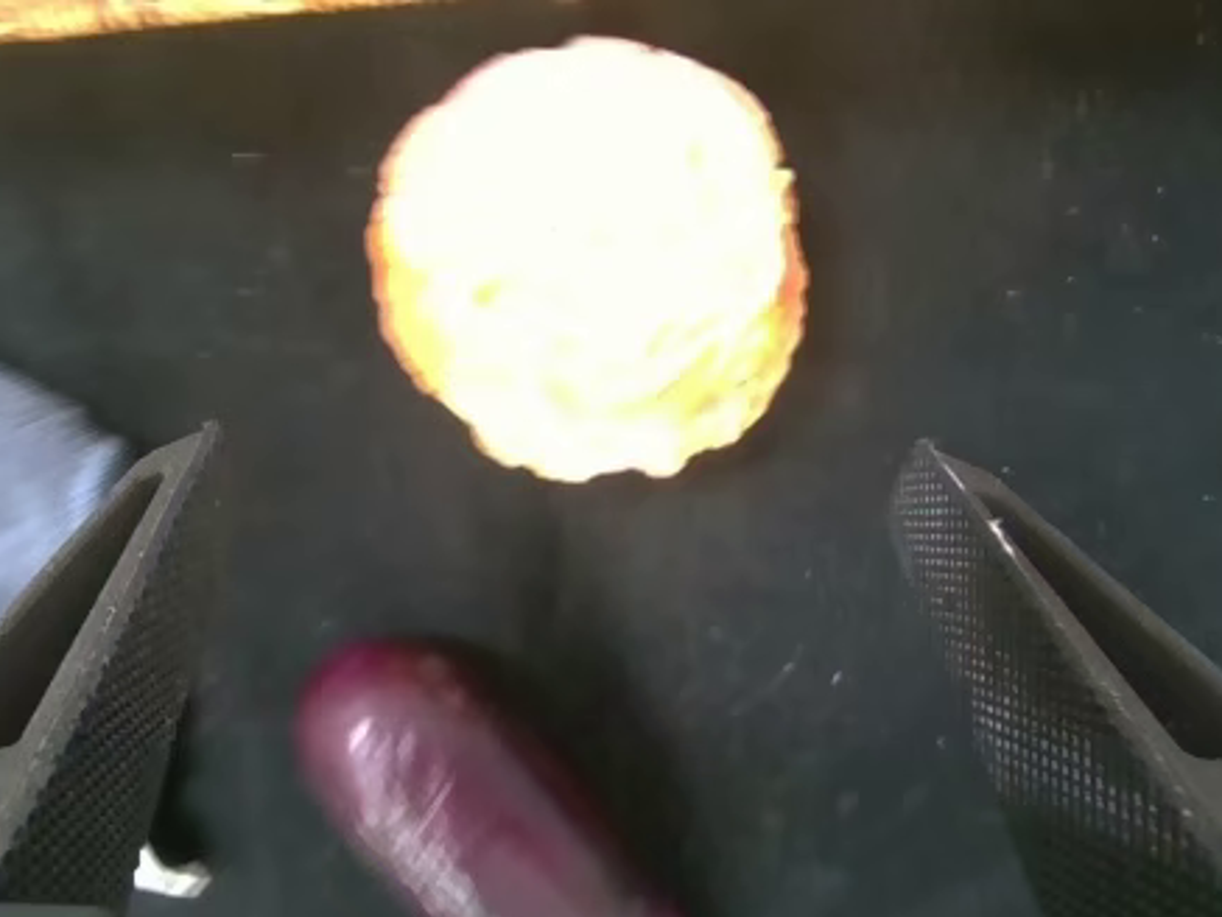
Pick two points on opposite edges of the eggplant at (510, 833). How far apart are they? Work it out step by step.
Actual size ≈ 4.0 cm
Opposite edges: (423, 912), (567, 783)
Size in the image = sqrt((567 - 423)^2 + (912 - 783)^2) = 193 px
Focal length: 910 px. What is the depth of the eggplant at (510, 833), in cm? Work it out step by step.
Depth = focal length * actual size / size in the image = 910 * 4.0 / 193 = 18.9 cm
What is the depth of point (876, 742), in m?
0.206
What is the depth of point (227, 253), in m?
0.190
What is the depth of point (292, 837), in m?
0.223
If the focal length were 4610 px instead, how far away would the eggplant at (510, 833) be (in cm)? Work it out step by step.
Depth = focal length * actual size / size in the image = 4610 * 4.0 / 193 = 95.5 cm
